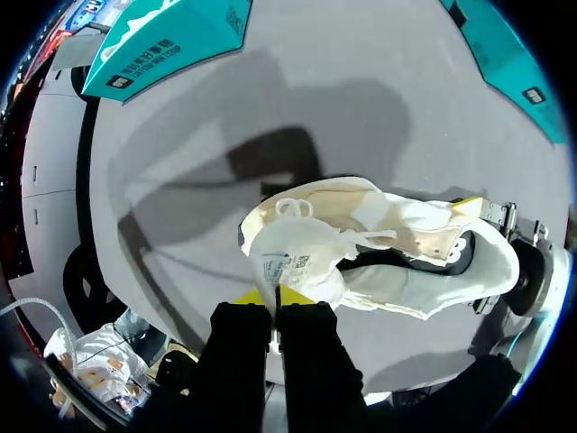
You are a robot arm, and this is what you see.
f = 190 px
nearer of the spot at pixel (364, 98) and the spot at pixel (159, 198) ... the spot at pixel (364, 98)
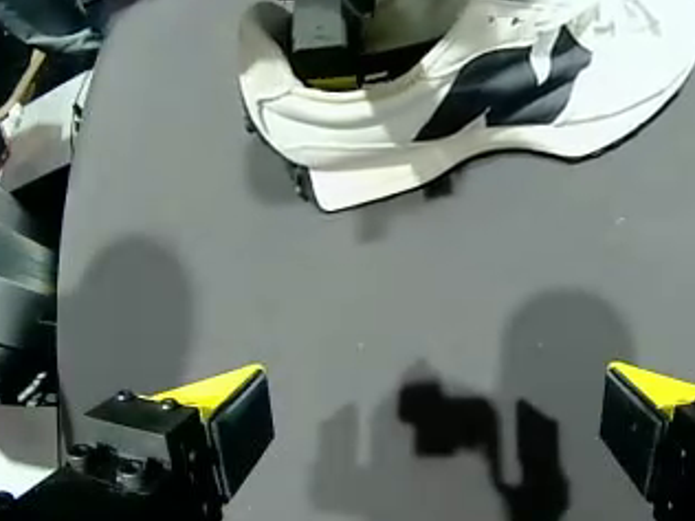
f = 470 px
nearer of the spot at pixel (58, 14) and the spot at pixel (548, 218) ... the spot at pixel (548, 218)
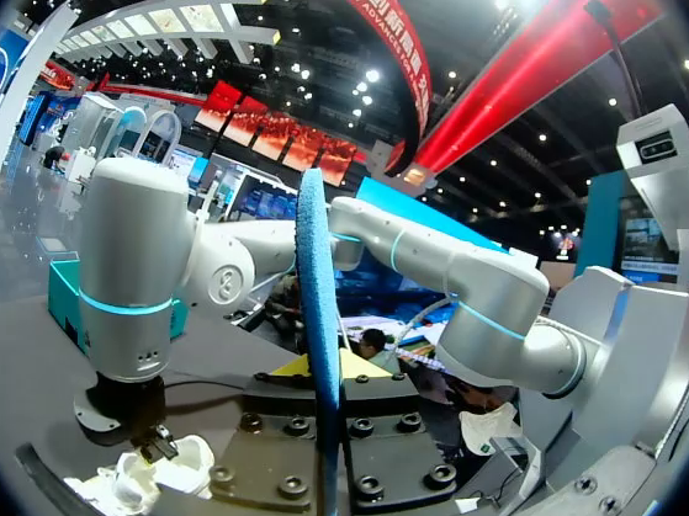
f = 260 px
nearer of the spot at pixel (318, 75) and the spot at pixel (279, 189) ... the spot at pixel (318, 75)
